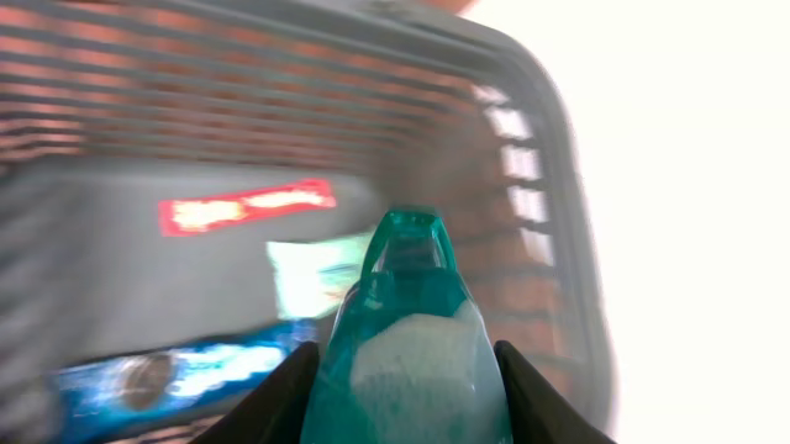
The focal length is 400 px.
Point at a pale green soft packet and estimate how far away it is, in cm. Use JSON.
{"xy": [316, 265], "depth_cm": 42.7}
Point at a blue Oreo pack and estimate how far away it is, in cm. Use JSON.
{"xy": [125, 392], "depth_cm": 31.8}
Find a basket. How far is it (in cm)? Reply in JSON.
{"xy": [206, 98], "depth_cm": 28.2}
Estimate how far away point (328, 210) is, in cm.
45.3
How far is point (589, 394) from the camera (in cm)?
27.5
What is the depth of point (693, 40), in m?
0.43
